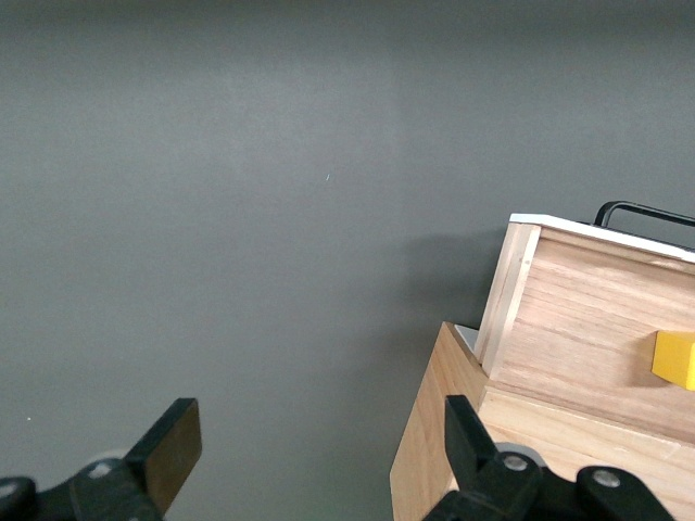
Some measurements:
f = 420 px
- How far away from the viewer does pixel (675, 302) sit?
- 45.3 cm
- Give me the range from the camera to pixel (60, 221).
- 58.2 cm
- is pixel (270, 226) behind pixel (159, 496) depth-wise
Answer yes or no.
- yes
